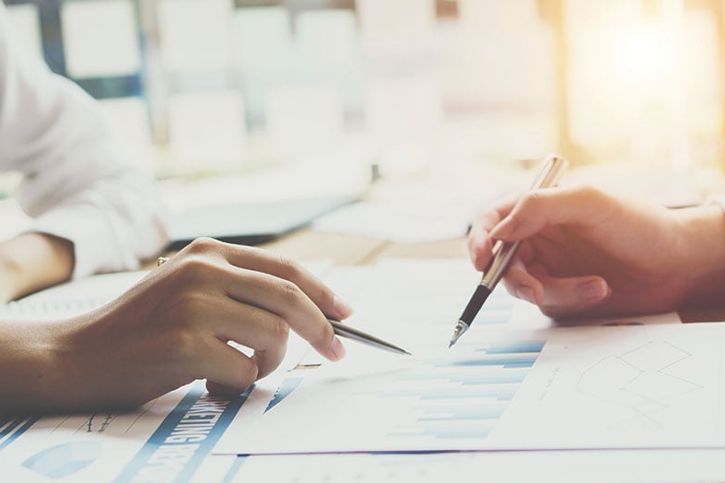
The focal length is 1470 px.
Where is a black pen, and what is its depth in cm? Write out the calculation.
Pixel: (505, 251)
Edge pixels: (451, 346), (560, 156)
Span in the image = sqrt((560 - 451)^2 + (346 - 156)^2) = 219 px
Physical span: about 12.4 cm
Depth = focal length * physical span / span in the image = 1470 * 12.4 / 219 = 83.2 cm
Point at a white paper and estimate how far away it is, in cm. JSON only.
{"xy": [99, 38], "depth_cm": 145.6}
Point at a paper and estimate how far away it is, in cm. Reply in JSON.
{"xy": [196, 29], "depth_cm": 144.3}
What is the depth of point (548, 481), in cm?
67.1
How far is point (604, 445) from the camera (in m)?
0.689
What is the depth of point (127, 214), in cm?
103.5
